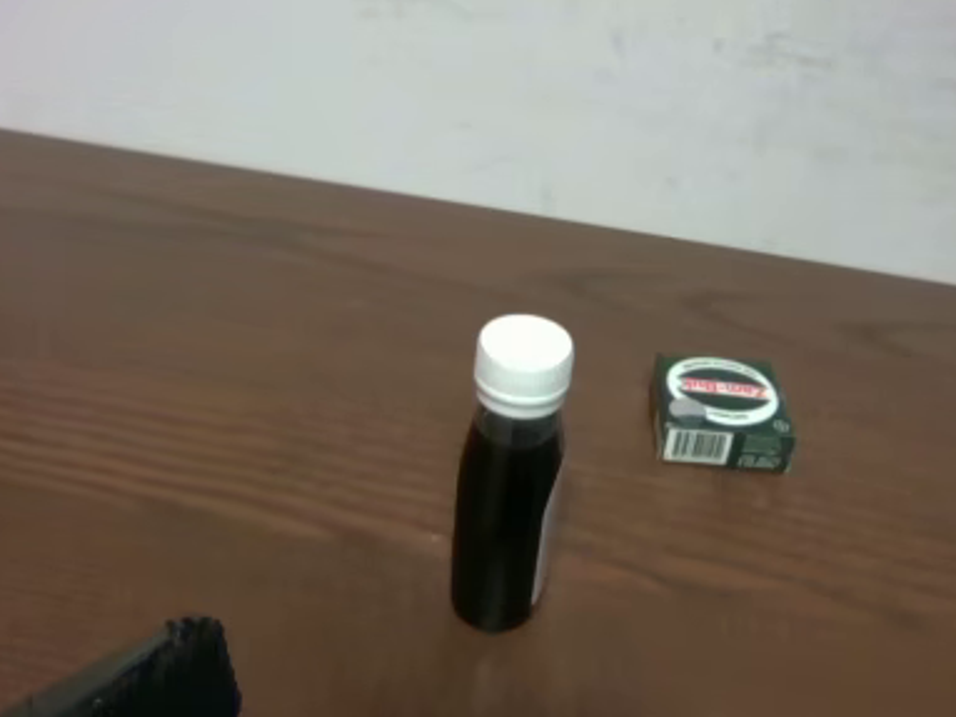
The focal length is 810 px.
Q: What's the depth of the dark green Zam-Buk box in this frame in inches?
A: 15
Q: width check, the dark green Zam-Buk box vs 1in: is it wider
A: Yes.
